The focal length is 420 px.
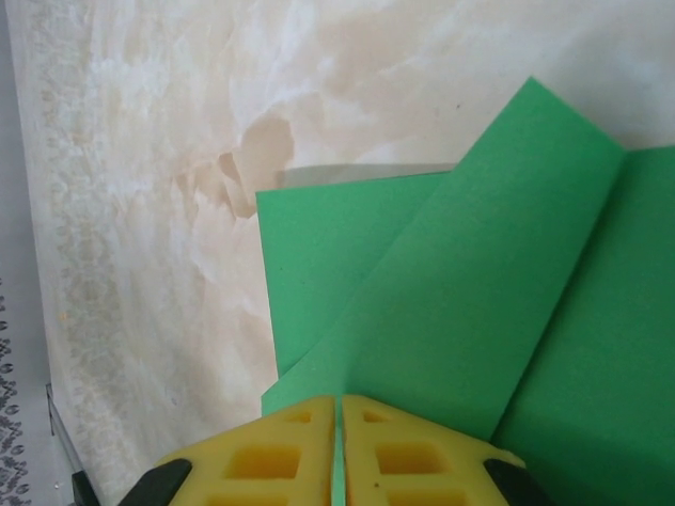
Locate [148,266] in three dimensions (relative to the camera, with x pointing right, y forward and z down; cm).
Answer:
(-8.7, 19.4, 0.6)

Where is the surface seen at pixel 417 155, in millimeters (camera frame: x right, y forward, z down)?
(15, 77, -18)

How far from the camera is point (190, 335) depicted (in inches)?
6.53

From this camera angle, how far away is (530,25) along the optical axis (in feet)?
0.199

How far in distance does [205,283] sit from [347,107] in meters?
0.089

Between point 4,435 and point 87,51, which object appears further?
point 4,435

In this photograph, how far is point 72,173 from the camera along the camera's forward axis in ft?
0.973

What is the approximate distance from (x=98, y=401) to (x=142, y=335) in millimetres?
146

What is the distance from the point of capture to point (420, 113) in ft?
0.250

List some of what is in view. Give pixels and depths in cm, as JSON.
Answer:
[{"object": "sheet", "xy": [476, 295], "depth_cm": 6.8}]

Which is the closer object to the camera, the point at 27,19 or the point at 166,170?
the point at 166,170

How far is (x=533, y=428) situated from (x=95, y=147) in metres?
0.262

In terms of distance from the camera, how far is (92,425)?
0.345m

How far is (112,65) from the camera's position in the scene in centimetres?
20.3

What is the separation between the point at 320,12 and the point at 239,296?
0.083m

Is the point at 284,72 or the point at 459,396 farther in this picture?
the point at 284,72

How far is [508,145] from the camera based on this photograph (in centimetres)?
6.1

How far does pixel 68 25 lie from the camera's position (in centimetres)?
25.8
